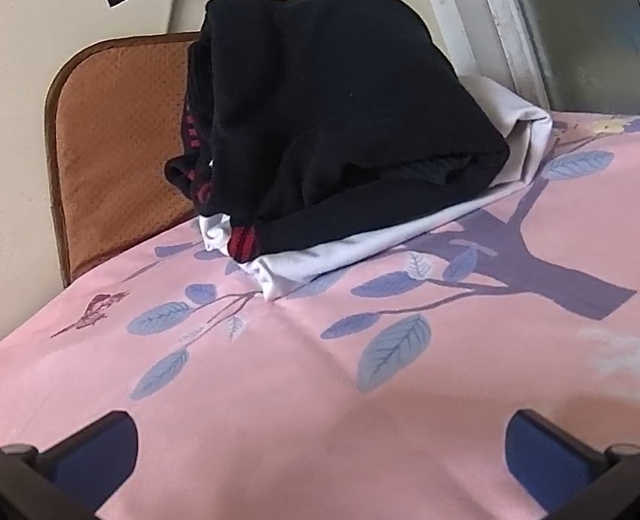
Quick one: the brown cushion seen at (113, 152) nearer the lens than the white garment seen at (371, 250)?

no

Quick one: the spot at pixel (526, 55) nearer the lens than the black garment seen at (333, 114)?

no

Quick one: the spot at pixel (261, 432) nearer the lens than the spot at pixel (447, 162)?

yes

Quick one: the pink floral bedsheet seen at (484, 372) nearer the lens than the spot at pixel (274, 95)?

yes

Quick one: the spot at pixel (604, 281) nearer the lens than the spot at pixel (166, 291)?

yes

